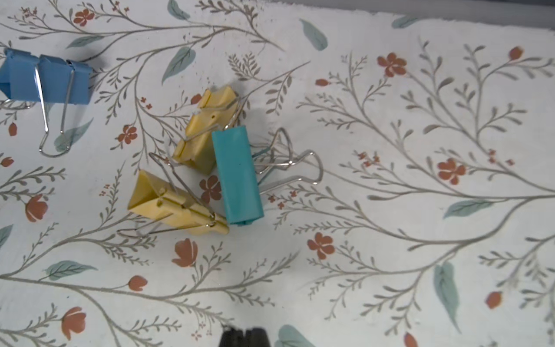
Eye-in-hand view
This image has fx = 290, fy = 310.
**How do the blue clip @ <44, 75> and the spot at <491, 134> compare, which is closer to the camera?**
blue clip @ <44, 75>

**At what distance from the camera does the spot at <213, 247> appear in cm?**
17.1

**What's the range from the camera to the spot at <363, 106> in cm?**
20.2

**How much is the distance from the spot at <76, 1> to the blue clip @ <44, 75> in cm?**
10.0

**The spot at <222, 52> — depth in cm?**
21.1

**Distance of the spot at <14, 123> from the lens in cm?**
18.8

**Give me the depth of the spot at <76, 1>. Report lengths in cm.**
22.1

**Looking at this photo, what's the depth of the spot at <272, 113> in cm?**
19.8

